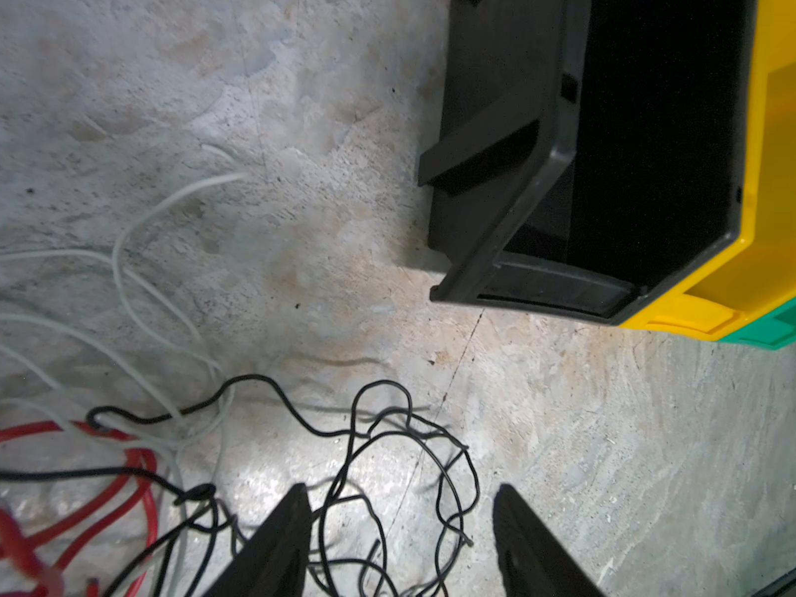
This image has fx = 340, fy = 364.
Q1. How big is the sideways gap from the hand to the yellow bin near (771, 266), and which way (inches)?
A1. Right by 9.4 in

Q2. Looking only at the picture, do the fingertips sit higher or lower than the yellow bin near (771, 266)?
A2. Lower

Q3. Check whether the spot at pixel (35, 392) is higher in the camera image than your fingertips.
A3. Yes

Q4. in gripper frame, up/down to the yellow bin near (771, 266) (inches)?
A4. Up by 0.6 in

